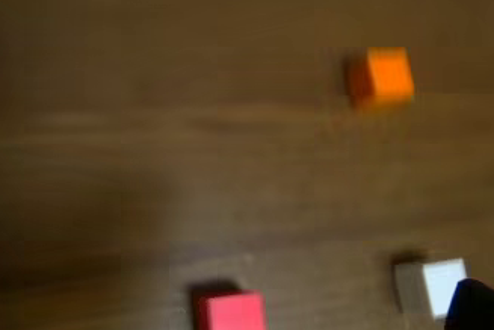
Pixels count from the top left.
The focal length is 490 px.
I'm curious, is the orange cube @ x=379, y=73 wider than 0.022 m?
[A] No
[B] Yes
B

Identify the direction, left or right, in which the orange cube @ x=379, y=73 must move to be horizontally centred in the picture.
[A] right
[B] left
B

